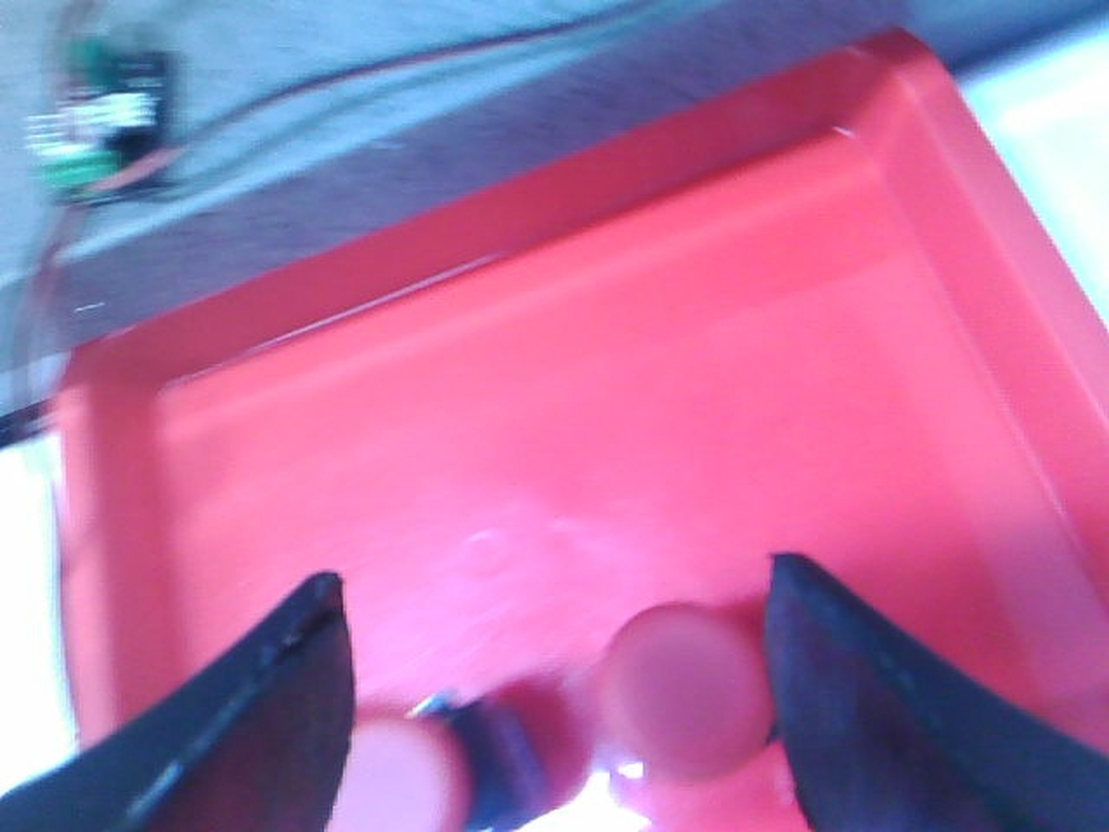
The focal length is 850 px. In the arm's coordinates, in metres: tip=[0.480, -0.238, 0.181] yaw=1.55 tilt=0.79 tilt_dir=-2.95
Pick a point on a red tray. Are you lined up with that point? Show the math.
Red tray: pixel (784, 319)
Going straight down, the gripper lands at: (652, 682)
Error right in the picture ≈ 0.045 m
Error up in the picture ≈ 0.120 m
Picture right, in the arm's axes = (cos(yaw), sin(yaw)) = (cos(1.55), sin(1.55)) = (0.021, 1.000)
Picture up, in the arm's axes = (-sin(yaw), cos(yaw)) = (-1.000, 0.021)
Move = error right × picture right + error up × picture up = 0.045 × (0.021, 1.000) + 0.120 × (-1.000, 0.021) = (-0.119, 0.048) m
Goal = tip + move = (0.480, -0.238) + (-0.119, 0.048) = (0.361, -0.190) m
Length of the move = √((-0.119)² + 0.048²) = 0.128 m
Lined up (within 0.02 m)? 0.128 ≥ 0.02, so no
